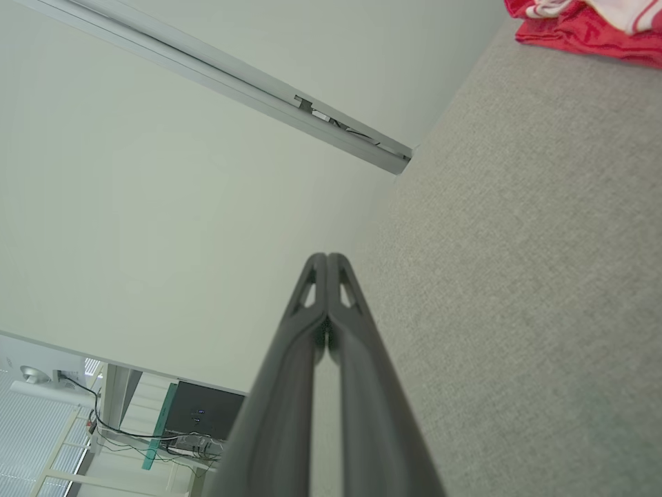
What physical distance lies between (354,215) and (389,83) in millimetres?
288

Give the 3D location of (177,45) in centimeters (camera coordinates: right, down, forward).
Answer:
(-26.6, -35.1, 57.6)

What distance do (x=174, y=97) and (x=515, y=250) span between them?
2.124 ft

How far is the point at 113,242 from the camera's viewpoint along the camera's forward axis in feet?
2.73

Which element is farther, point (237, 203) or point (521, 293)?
point (237, 203)

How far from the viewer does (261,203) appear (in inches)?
30.09

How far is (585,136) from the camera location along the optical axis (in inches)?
7.19

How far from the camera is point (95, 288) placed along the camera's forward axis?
928 millimetres

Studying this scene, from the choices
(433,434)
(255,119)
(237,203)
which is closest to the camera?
(433,434)

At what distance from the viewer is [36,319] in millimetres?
1023

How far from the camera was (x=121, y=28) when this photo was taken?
0.56 meters

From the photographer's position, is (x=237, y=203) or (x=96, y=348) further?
(x=96, y=348)

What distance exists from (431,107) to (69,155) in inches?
29.03

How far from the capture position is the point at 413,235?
31.7cm

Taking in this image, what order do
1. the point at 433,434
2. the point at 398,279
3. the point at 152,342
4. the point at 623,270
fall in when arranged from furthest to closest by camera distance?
the point at 152,342 → the point at 398,279 → the point at 433,434 → the point at 623,270

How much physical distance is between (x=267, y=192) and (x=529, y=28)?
1.893 feet

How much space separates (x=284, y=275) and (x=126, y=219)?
0.40m

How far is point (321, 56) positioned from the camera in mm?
587

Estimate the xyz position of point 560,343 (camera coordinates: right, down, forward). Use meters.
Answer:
(0.109, 0.045, 0.160)

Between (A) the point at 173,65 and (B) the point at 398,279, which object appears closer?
(B) the point at 398,279

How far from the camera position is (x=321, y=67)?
59.7cm

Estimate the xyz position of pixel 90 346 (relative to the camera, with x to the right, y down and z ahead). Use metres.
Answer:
(-0.788, 0.322, 1.099)

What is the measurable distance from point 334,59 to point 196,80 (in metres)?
0.25
